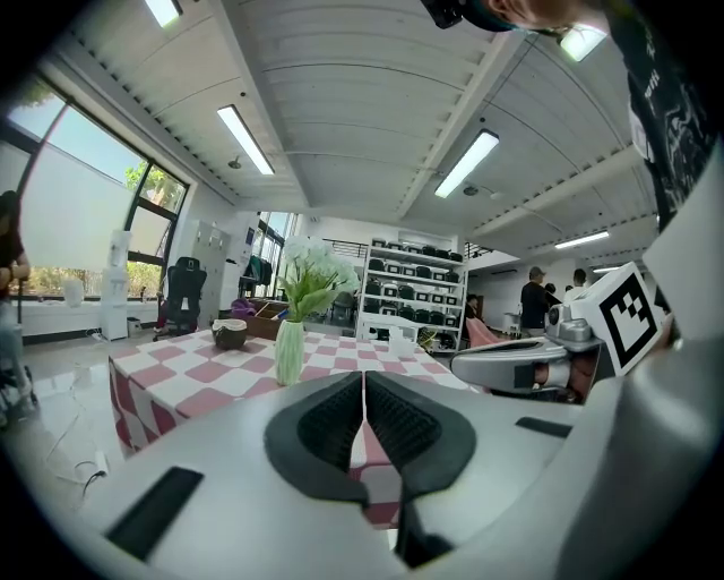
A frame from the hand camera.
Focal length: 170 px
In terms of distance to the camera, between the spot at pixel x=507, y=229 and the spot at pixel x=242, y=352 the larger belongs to the spot at pixel x=507, y=229.
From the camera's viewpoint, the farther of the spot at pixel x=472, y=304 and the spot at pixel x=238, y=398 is the spot at pixel x=472, y=304.
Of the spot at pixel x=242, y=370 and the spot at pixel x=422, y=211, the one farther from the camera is the spot at pixel x=422, y=211.
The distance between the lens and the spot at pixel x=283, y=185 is 2.9 m.
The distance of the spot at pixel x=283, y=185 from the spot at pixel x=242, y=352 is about 3.6 m.
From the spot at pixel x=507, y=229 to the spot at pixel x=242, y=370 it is 4.7 m.
